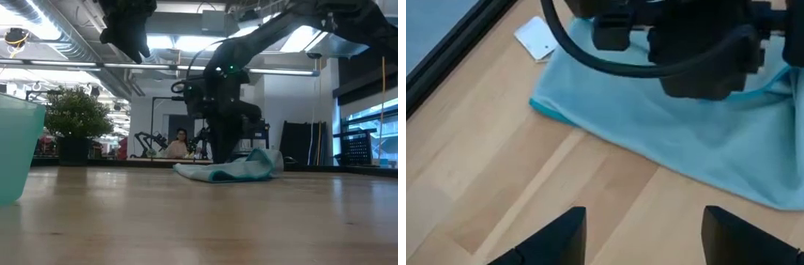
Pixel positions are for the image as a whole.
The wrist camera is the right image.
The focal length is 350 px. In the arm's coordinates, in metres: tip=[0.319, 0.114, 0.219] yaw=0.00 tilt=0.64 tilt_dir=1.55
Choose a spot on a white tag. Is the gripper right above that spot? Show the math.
White tag: pixel (534, 39)
Where the gripper would land: (623, 253)
Offset right in the picture: about -0.095 m
Offset up in the picture: about 0.224 m
Picture right, in the arm's axes = (cos(yaw), sin(yaw)) = (cos(0.00), sin(0.00)) = (1.000, 0.000)
Picture up, in the arm's axes = (-sin(yaw), cos(yaw)) = (0.000, 1.000)
Move = offset right * picture right + offset up * picture up = -0.095 * (1.000, 0.000) + 0.224 * (0.000, 1.000) = (-0.095, 0.224) m
Goal = tip + move = (0.319, 0.114) + (-0.095, 0.224) = (0.224, 0.338) m
Length of the move = sqrt((-0.095)^2 + 0.224^2) = 0.243 m
Lined up (within 0.02 m)? 0.243 >= 0.02, so no
